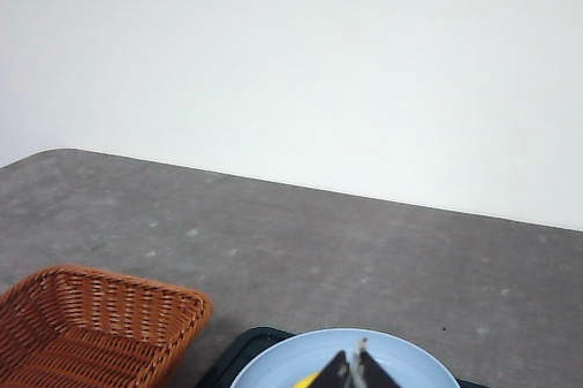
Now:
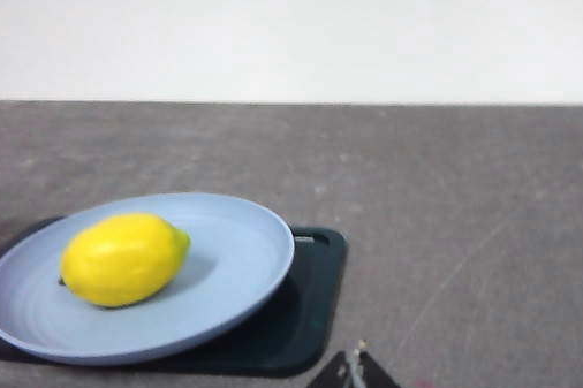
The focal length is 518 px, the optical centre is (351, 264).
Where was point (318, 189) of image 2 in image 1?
[481, 330]
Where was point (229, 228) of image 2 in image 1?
[407, 374]
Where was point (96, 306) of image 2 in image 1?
out of view
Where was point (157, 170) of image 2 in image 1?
[337, 280]
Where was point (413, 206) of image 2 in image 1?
[574, 372]
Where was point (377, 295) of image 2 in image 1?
out of view
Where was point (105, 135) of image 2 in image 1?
[292, 228]
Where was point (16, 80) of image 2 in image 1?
[220, 156]
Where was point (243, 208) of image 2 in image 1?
[421, 359]
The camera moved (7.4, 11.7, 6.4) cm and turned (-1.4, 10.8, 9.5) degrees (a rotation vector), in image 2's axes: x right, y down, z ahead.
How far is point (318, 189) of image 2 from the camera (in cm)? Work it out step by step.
In image 1: (481, 330)
Lens distortion: small
With the camera's turn undone = (481, 330) rotated by (1.4, -10.8, -9.5) degrees = (389, 302)
Shift in y = 302 - 189 = 113 px
Pixels from centre = 302 - 264 = 38 px
Depth = (focal length · move down - pixels from centre · move ahead) / shift = (518 · 11.7 - 38 · 6.4) / 113 = (6060.6 - 243.2) / 113 = 5817.4 / 113 = 51.5 cm
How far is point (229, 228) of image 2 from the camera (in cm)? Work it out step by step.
In image 1: (407, 374)
Lens distortion: small
With the camera's turn undone = (407, 374) rotated by (1.4, -10.8, -9.5) degrees = (326, 358)
Shift in y = 358 - 228 = 130 px
Pixels from centre = 358 - 264 = 94 px
Depth = (focal length · move down - pixels from centre · move ahead) / shift = (518 · 11.7 - 94 · 6.4) / 130 = (6060.6 - 601.6) / 130 = 5459 / 130 = 42.0 cm
